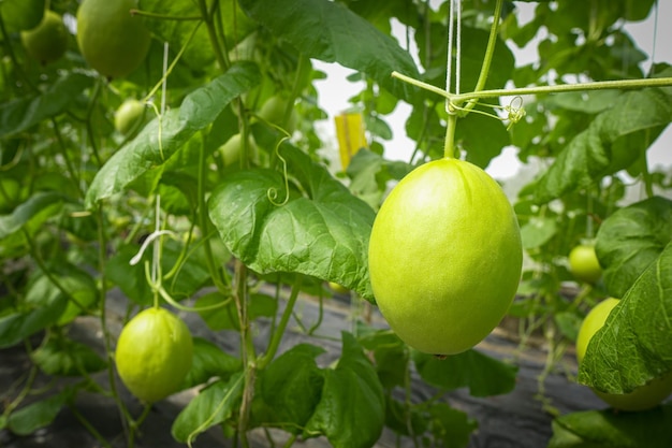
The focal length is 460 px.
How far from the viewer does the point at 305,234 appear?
0.51 m

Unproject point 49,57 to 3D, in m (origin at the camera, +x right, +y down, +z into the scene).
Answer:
(-0.78, -0.45, 1.26)

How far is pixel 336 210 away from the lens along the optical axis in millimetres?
596

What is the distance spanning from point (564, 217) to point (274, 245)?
129cm

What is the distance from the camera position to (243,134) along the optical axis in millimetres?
735

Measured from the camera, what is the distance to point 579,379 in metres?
0.42

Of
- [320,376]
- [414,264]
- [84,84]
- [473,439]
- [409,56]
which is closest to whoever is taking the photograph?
[414,264]

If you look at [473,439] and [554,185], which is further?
[473,439]

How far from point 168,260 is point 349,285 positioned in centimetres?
71

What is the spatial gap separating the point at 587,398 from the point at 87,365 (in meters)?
1.85

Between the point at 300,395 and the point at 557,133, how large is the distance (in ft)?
3.64

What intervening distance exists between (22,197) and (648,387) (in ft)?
6.31

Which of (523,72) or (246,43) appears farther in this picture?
(523,72)

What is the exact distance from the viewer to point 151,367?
29.0 inches

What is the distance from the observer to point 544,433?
1.53 metres

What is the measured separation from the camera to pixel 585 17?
136cm

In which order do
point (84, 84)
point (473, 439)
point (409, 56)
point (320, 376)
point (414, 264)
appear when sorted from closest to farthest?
point (414, 264), point (409, 56), point (320, 376), point (84, 84), point (473, 439)

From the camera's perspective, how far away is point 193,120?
22.4 inches

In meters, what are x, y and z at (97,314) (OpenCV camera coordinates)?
(-0.73, 0.28, 1.41)

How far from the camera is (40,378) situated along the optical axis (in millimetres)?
1960

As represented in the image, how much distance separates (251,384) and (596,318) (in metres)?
0.55

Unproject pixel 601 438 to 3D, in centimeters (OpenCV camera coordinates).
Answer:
(49, 40, 86)

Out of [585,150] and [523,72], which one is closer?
[585,150]
